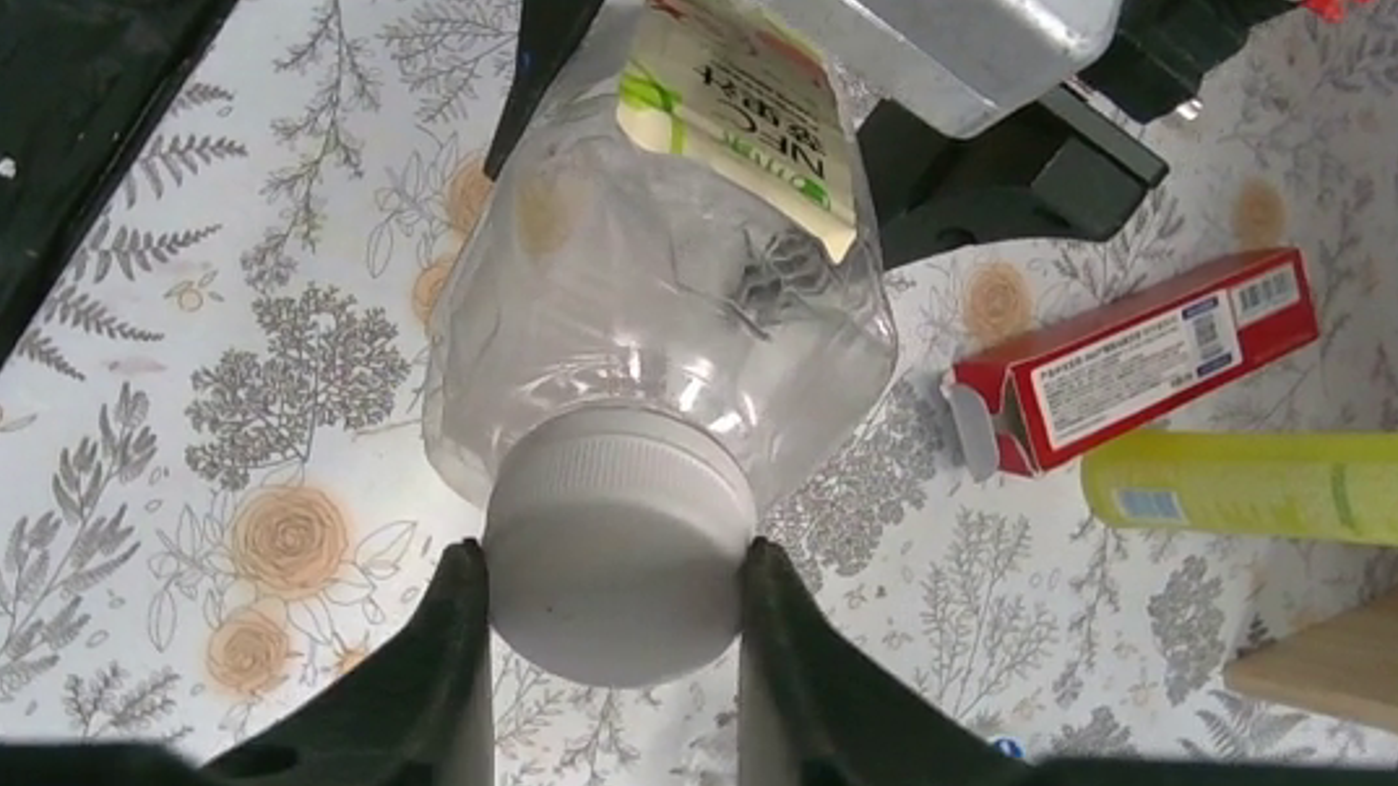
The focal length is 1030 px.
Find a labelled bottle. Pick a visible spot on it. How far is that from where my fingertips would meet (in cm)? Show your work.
Where the fingertips would meet: at (631, 567), depth ≈ 14.9 cm
Labelled bottle: at (659, 326), depth ≈ 15.8 cm
Forward = object depth - fingertip depth = 15.8 - 14.9 = 0.9 cm
Right of the fingertips ≈ 0.4 cm
Down from the fingertips ≈ -3.6 cm
Straight-line distance = sqrt(forward^2 + right^2 + down^2) = sqrt(0.9^2 + 0.4^2 + (-3.6)^2) = 3.7 cm
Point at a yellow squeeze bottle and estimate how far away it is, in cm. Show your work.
Position in the image: (1331, 487)
Opposite edges: (1276, 534), (1278, 435)
Size in pixels = sqrt((1278 - 1276)^2 + (534 - 435)^2) = 99 px
Real size ≈ 4.0 cm
Depth = focal length * real size / size in pixels = 1030 * 4.0 / 99 = 41.6 cm
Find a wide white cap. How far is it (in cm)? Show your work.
Position in the image: (620, 529)
Opposite edges: (596, 682), (638, 410)
Size in pixels = sqrt((638 - 596)^2 + (682 - 410)^2) = 275 px
Real size ≈ 4.0 cm
Depth = focal length * real size / size in pixels = 1030 * 4.0 / 275 = 15.0 cm
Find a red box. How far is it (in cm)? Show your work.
Position in the image: (1047, 396)
Opposite edges: (1113, 306), (1156, 417)
Size in pixels = sqrt((1156 - 1113)^2 + (417 - 306)^2) = 119 px
Real size ≈ 5.4 cm
Depth = focal length * real size / size in pixels = 1030 * 5.4 / 119 = 46.7 cm
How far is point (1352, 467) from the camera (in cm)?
37.3
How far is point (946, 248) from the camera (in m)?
0.232
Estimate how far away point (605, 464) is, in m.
0.141
